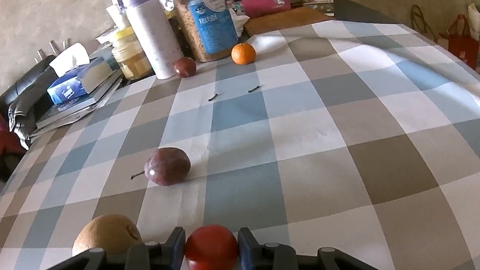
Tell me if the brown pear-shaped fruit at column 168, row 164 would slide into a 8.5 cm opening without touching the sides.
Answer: yes
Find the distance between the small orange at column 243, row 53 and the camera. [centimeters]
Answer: approximately 37 cm
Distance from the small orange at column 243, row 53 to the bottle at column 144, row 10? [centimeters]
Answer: approximately 19 cm
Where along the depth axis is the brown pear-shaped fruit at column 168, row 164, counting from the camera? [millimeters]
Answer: approximately 231 mm
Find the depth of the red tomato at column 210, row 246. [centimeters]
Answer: approximately 13 cm
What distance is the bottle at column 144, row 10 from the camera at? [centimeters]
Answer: approximately 37 cm
